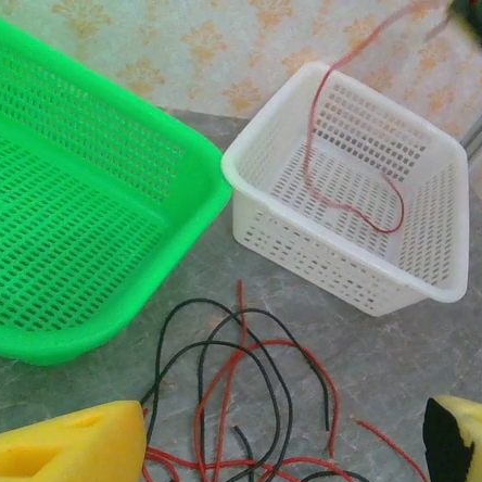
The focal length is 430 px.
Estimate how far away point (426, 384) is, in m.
0.454
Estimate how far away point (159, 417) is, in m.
0.333
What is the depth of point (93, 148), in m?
0.439
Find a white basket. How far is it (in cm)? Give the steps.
Position in the image: (347, 271)
Edge pixels: (246, 127), (468, 268)
Span in pixels = √((468 − 246)² + (268 − 127)²) = 263 px
True span ≈ 26.7 cm
Distance from the camera = focal length × true span ÷ span in pixels = 430 × 26.7 ÷ 263 = 43.7 cm
